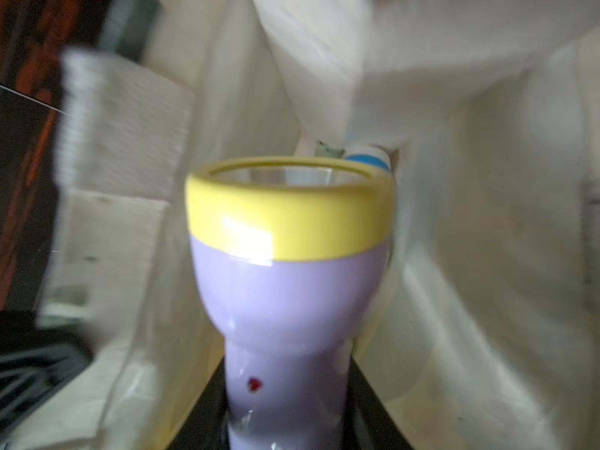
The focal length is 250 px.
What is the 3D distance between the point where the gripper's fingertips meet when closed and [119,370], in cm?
7.0

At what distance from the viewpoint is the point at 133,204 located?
0.082 m

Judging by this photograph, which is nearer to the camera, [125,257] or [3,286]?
[125,257]

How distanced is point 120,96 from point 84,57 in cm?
1.1

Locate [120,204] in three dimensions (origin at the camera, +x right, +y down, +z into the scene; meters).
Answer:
(-0.060, -0.006, 0.079)

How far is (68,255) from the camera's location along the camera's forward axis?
0.075 m

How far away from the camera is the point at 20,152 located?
34.3cm

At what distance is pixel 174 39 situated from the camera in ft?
0.255

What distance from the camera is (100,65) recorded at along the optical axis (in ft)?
0.212

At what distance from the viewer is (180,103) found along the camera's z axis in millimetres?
85

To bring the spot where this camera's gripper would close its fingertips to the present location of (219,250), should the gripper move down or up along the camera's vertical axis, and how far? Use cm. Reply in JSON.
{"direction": "up", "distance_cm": 4.5}

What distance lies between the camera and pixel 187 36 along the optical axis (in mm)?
80

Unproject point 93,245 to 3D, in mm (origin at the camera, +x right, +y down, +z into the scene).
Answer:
(-69, 7, 78)

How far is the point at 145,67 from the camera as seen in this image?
73 millimetres

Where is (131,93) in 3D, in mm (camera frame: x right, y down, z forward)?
(-52, -38, 72)

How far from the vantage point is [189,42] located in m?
0.082

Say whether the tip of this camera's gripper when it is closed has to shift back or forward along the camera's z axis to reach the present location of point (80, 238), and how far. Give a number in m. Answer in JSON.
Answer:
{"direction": "back", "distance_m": 0.019}

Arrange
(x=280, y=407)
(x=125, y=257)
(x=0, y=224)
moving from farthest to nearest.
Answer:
1. (x=0, y=224)
2. (x=125, y=257)
3. (x=280, y=407)

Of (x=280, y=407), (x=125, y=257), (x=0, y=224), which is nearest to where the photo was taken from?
(x=280, y=407)

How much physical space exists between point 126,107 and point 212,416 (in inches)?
3.44

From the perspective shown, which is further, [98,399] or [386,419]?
[98,399]

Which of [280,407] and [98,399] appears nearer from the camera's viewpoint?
[280,407]

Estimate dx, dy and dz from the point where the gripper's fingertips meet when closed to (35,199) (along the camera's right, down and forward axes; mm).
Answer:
(-434, -90, 281)

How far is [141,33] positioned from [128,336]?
99 mm

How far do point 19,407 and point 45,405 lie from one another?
11mm

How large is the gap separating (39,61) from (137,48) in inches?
17.34

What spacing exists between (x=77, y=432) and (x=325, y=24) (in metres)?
0.180
